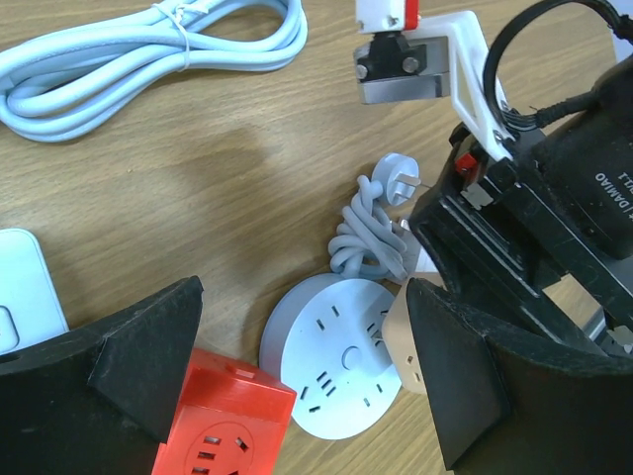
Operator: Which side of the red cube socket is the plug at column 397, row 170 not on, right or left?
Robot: Left
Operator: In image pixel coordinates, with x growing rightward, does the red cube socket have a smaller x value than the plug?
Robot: Yes
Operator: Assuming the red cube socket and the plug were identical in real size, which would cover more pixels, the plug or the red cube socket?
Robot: The red cube socket
